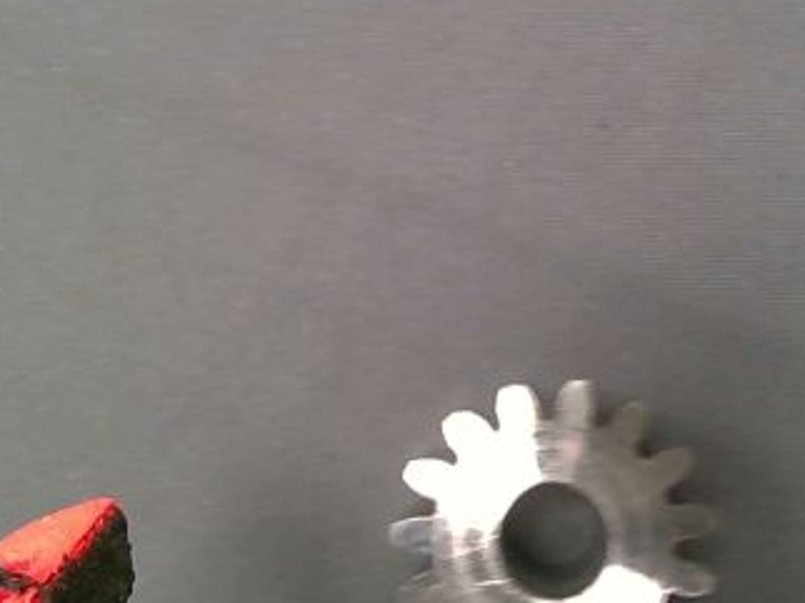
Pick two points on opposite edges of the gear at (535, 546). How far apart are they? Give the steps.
True size ≈ 3.9 cm
Endpoints: (425, 555), (704, 533)
Apparent size = sqrt((704 - 425)^2 + (555 - 533)^2) = 280 px
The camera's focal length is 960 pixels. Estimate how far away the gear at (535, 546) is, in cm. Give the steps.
Distance from the camera = focal length * true size / apparent size = 960 * 3.9 / 280 = 13.4 cm
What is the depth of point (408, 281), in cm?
14.9
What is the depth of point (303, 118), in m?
0.152
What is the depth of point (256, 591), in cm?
14.4
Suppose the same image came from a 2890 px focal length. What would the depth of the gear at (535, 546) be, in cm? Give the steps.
Distance from the camera = focal length * true size / apparent size = 2890 * 3.9 / 280 = 40.3 cm
